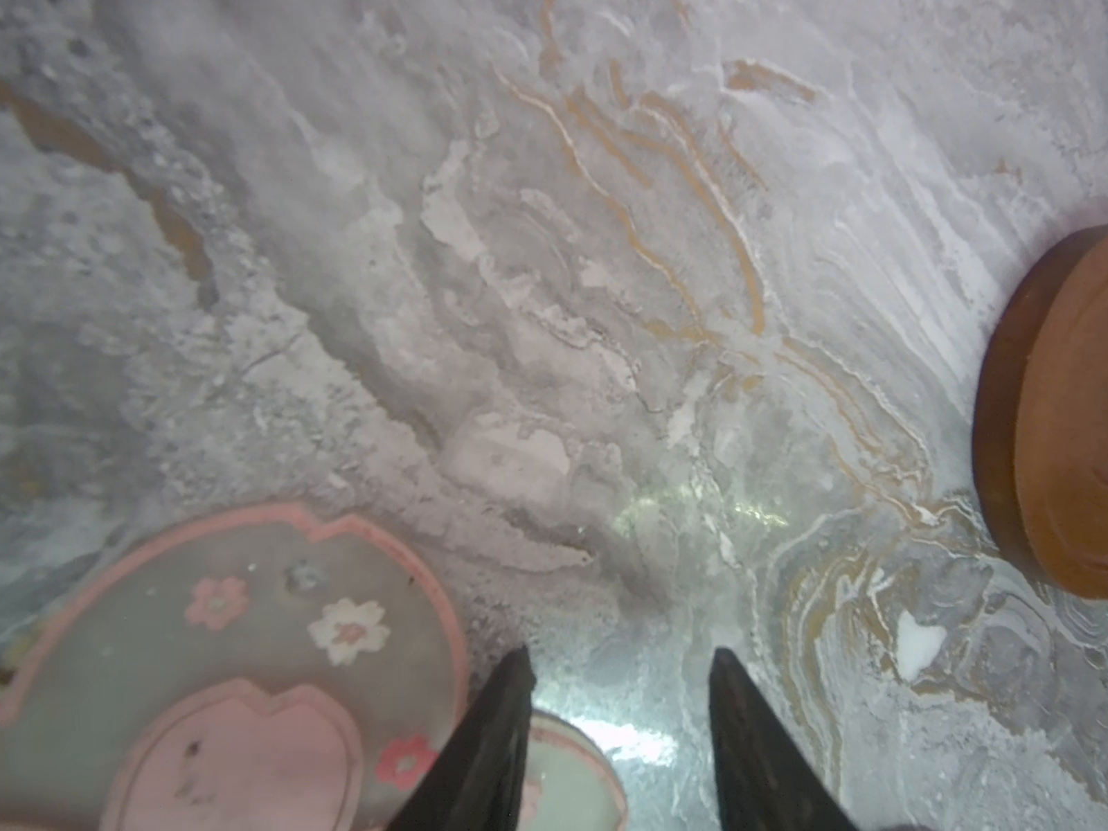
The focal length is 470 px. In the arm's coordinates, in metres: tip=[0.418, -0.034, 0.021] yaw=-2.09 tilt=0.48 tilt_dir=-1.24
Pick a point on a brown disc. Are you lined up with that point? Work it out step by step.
Brown disc: pixel (1107, 370)
Where the gripper would land: (601, 647)
Error right in the image ≈ 0.155 m
Error up in the image ≈ 0.056 m
Image right, in the arm's axes = (cos(yaw), sin(yaw)) = (cos(-2.09), sin(-2.09)) = (-0.496, -0.868)
Image up, in the arm's axes = (-sin(yaw), cos(yaw)) = (0.868, -0.496)
Move = error right · image right + error up · image up = 0.155 · (-0.496, -0.868) + 0.056 · (0.868, -0.496) = (-0.028, -0.162) m
Goal = tip + move = (0.418, -0.034) + (-0.028, -0.162) = (0.390, -0.196) m
Distance to move = √((-0.028)² + (-0.162)²) = 0.164 m
Lined up (within 0.02 m)? 0.164 ≥ 0.02, so no
